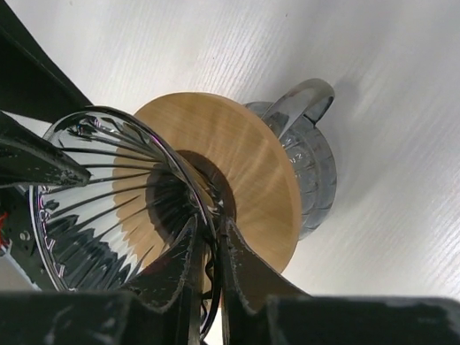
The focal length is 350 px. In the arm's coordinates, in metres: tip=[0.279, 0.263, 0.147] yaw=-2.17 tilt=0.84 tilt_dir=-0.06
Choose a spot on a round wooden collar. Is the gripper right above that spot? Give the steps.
Round wooden collar: at (209, 126)
Going straight down, the gripper lands at: (242, 209)
Error right in the picture ≈ -0.018 m
Error up in the picture ≈ 0.041 m
Picture right, in the arm's axes = (cos(yaw), sin(yaw)) = (cos(-2.17), sin(-2.17)) = (-0.564, -0.826)
Picture up, in the arm's axes = (-sin(yaw), cos(yaw)) = (0.826, -0.564)
Move = error right · picture right + error up · picture up = -0.018 · (-0.564, -0.826) + 0.041 · (0.826, -0.564) = (0.044, -0.008) m
Target = tip + move = (0.279, 0.263) + (0.044, -0.008) = (0.323, 0.255) m
Length of the move = √(0.044² + (-0.008)²) = 0.045 m
Lined up (within 0.02 m)? 0.045 ≥ 0.02, so no
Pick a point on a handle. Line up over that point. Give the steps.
Handle: at (313, 95)
Going straight down, the gripper lands at: (242, 209)
Error right in the picture ≈ 0.013 m
Error up in the picture ≈ 0.059 m
Picture right, in the arm's axes = (cos(yaw), sin(yaw)) = (cos(-2.17), sin(-2.17)) = (-0.564, -0.826)
Picture up, in the arm's axes = (-sin(yaw), cos(yaw)) = (0.826, -0.564)
Move = error right · picture right + error up · picture up = 0.013 · (-0.564, -0.826) + 0.059 · (0.826, -0.564) = (0.041, -0.044) m
Target = tip + move = (0.279, 0.263) + (0.041, -0.044) = (0.320, 0.219) m
Length of the move = √(0.041² + (-0.044)²) = 0.060 m
Lined up already (within 0.02 m)? 0.060 ≥ 0.02, so no
